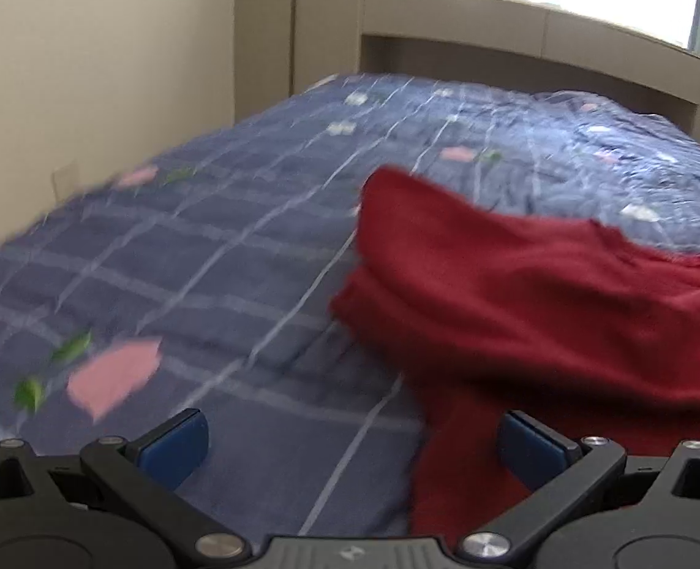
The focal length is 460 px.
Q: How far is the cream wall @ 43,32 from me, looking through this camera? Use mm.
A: 841 mm.
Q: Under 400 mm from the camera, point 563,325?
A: Yes.
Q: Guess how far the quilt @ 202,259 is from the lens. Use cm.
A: 27 cm.
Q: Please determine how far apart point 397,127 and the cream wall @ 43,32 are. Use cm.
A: 99 cm.
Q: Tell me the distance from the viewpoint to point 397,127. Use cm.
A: 61 cm.
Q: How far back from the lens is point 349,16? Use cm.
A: 156 cm.
